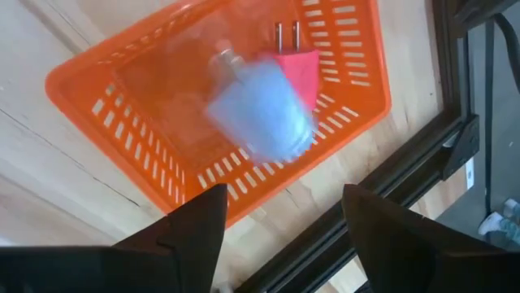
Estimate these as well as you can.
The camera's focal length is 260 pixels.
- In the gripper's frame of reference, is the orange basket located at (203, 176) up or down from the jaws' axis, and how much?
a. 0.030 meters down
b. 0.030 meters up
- a
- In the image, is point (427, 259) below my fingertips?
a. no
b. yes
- b
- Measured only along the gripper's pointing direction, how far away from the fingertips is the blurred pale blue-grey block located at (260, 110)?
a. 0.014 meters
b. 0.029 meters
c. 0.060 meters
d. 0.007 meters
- c
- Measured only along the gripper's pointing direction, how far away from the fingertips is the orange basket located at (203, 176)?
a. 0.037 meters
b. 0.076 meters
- b
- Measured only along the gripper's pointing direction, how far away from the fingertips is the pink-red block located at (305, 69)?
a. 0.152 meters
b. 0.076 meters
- b
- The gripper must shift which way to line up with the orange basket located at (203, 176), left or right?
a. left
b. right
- a
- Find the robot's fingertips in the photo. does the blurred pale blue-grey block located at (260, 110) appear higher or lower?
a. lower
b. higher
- b
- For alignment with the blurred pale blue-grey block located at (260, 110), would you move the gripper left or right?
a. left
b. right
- a
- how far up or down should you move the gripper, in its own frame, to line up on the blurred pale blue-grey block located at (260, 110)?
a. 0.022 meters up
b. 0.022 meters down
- a
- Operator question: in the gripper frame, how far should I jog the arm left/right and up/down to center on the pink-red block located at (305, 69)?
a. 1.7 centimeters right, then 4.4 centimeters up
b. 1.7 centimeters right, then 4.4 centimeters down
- a
